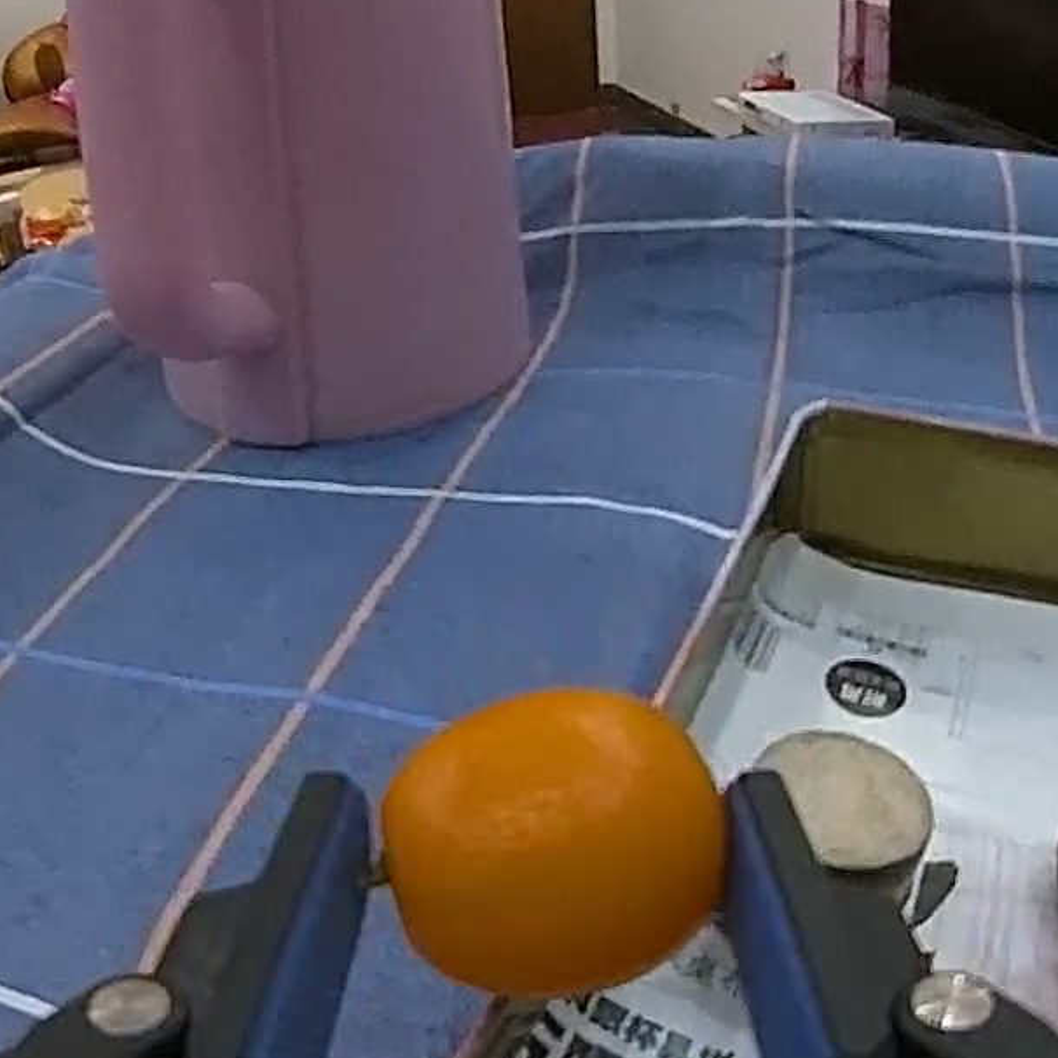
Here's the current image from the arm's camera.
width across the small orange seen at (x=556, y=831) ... 3.6 centimeters
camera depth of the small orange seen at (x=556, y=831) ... 10.5 centimeters
